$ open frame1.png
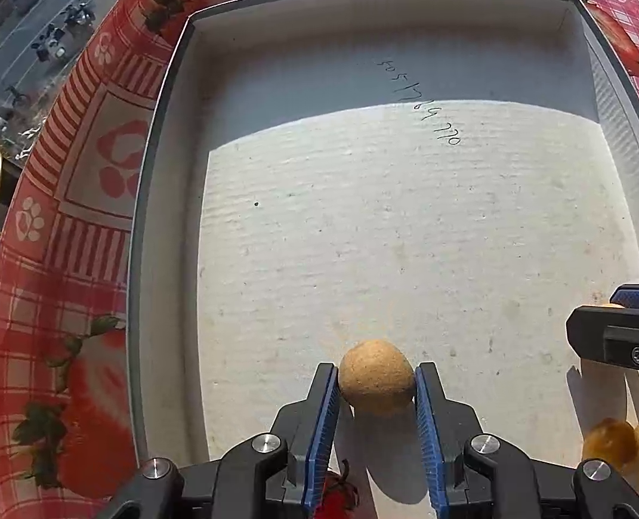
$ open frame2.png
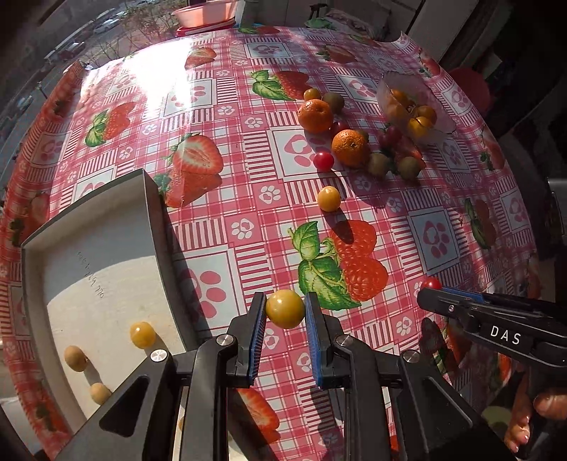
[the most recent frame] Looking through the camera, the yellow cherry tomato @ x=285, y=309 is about 10.8 cm away.
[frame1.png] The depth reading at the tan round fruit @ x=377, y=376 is 10.6 cm.
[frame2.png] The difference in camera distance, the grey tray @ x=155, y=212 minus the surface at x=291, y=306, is 5.2 cm.
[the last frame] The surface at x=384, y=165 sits 19.8 cm from the camera.
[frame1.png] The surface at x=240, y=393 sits 13.5 cm from the camera.
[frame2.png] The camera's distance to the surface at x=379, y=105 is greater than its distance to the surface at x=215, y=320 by 7.3 cm.
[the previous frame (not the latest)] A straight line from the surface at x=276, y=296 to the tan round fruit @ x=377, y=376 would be 5.3 cm long.
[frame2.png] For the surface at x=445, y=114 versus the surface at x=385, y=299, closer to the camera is the surface at x=385, y=299.
